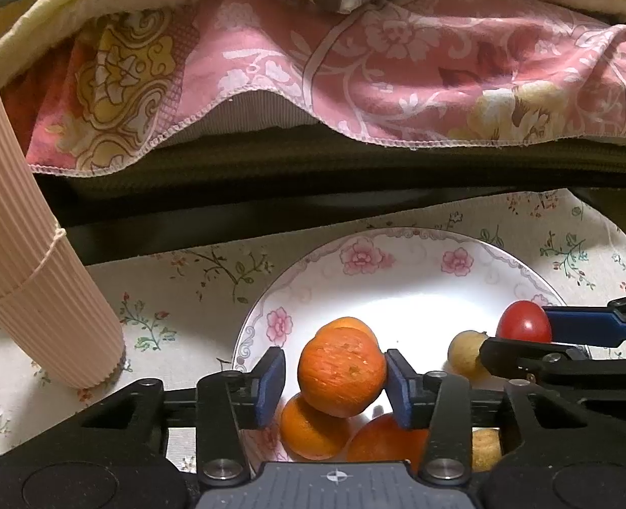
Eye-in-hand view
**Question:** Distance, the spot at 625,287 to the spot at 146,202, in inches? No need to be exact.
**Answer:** My estimate is 14 inches.

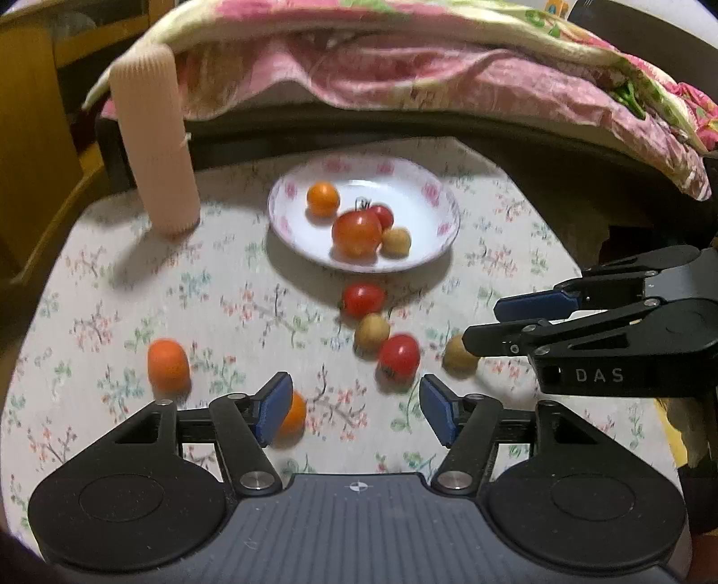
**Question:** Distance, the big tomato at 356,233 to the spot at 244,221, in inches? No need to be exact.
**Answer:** My estimate is 5 inches.

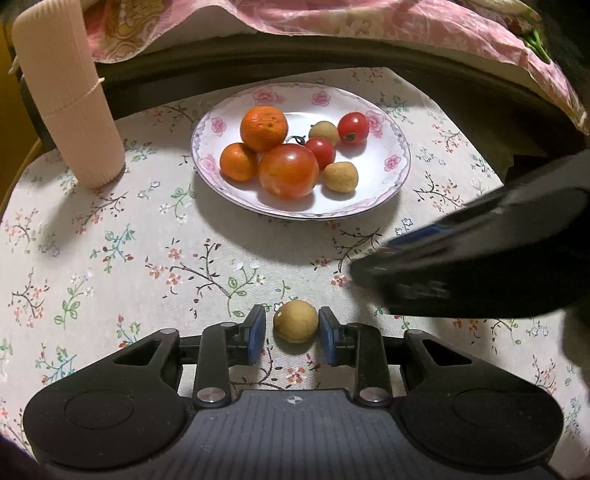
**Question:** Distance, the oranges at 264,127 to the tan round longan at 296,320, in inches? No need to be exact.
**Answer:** My estimate is 5 inches.

